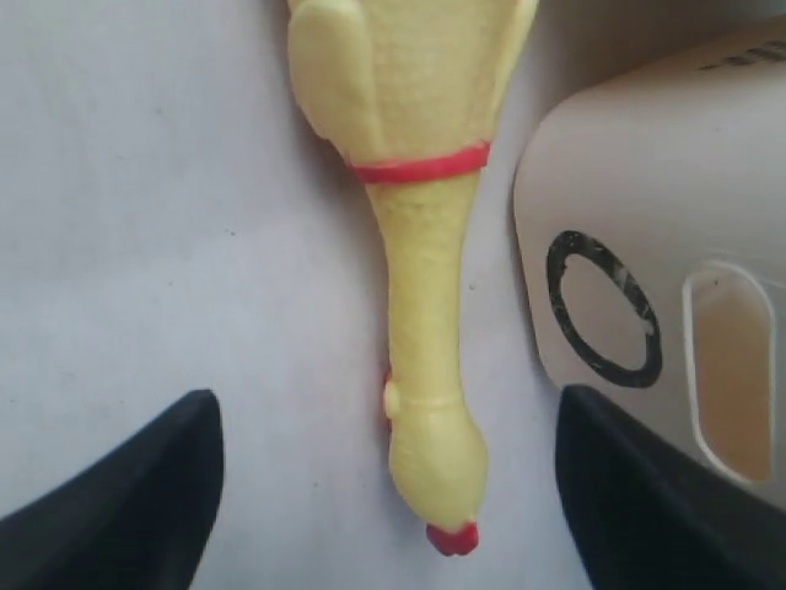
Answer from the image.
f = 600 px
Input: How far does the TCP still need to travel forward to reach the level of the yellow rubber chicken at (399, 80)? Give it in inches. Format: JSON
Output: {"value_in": 3.1}
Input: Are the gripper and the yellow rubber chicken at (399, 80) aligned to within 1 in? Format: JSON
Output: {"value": false}
